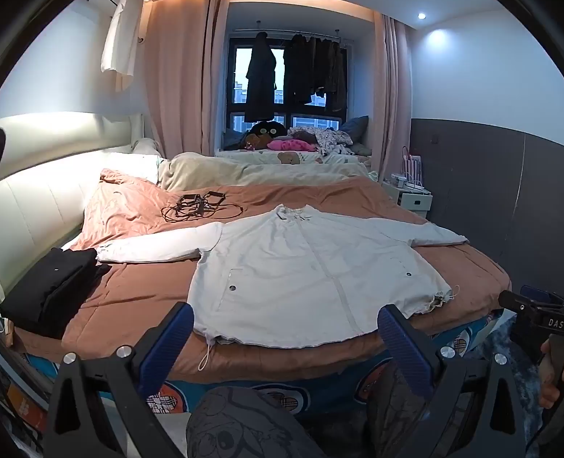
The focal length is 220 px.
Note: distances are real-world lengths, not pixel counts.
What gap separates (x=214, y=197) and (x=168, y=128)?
107.6cm

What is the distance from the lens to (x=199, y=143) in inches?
68.01

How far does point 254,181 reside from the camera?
1.40 m

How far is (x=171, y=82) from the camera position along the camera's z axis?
1.45 metres

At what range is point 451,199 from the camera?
1.57 meters

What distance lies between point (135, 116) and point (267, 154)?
1.30 m

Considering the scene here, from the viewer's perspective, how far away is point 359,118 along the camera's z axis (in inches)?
92.22

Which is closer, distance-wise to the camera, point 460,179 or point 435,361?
point 435,361

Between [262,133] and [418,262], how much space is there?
2.23 meters

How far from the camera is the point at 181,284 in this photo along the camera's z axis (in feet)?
1.69

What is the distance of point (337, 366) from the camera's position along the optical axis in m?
0.36

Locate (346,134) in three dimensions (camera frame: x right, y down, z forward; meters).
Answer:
(0.711, -1.060, 2.252)

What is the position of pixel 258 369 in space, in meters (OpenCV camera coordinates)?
(-0.041, 0.240, 0.328)

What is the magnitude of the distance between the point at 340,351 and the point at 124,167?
1.45 meters

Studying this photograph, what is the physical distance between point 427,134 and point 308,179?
149.7cm

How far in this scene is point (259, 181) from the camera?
1.39 m

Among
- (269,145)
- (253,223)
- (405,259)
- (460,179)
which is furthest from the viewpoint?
(269,145)

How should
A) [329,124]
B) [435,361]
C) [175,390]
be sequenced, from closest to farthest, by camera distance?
[435,361], [175,390], [329,124]

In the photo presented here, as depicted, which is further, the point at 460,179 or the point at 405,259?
the point at 460,179

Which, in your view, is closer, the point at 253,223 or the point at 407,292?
the point at 407,292

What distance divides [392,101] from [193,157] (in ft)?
6.13

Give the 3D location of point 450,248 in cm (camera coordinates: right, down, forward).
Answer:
(69.4, 7.0, 72.5)

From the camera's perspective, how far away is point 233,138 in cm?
236.4
